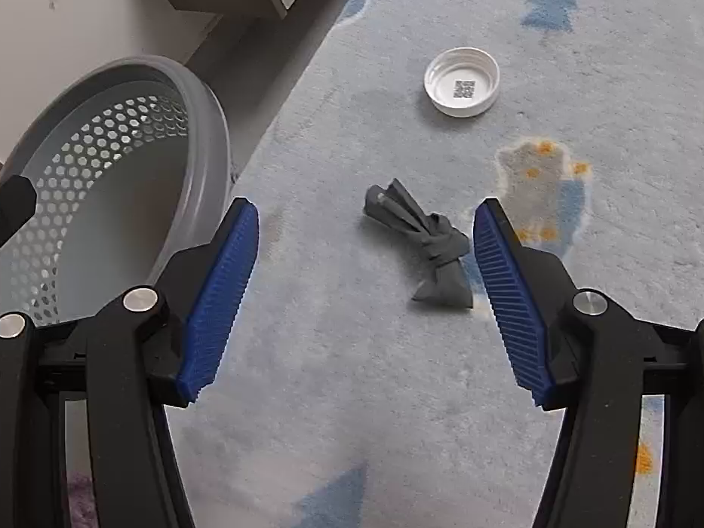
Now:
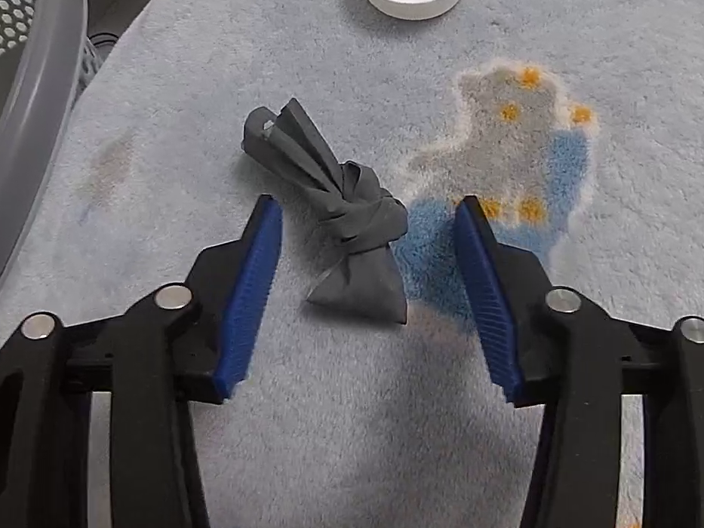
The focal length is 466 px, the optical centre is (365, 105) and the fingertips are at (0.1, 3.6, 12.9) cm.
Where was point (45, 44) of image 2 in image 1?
[204, 150]
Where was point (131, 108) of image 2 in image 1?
[278, 192]
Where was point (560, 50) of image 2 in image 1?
[565, 125]
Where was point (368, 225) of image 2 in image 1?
[445, 248]
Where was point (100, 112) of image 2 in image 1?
[255, 196]
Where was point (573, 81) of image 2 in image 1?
[575, 146]
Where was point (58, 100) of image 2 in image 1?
[220, 190]
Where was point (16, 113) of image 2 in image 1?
[193, 199]
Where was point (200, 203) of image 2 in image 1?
[336, 249]
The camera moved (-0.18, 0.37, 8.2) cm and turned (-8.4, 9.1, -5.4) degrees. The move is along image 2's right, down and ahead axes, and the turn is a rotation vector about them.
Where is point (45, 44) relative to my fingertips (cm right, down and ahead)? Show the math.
In image 1: (204, 150)
Lens distortion: too large to triangulate
Estimated depth ~ 15.2 cm
Right of the camera ~ -12.8 cm
Down from the camera ~ -2.4 cm
From the fingertips = (right, down, depth) - fingertips = (-12.8, -2.4, 15.2) - (0.1, 3.6, 12.9) = (-12.9, -6.0, 2.3) cm
Would closing now pinch that exact spot? no
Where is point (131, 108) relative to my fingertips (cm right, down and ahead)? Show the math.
In image 1: (278, 192)
Lens distortion: too large to triangulate
Estimated depth ~ 15.6 cm
Right of the camera ~ -8.6 cm
Down from the camera ~ 0.1 cm
From the fingertips = (right, down, depth) - fingertips = (-8.6, 0.1, 15.6) - (0.1, 3.6, 12.9) = (-8.7, -3.5, 2.7) cm
Would closing now pinch that exact spot? no
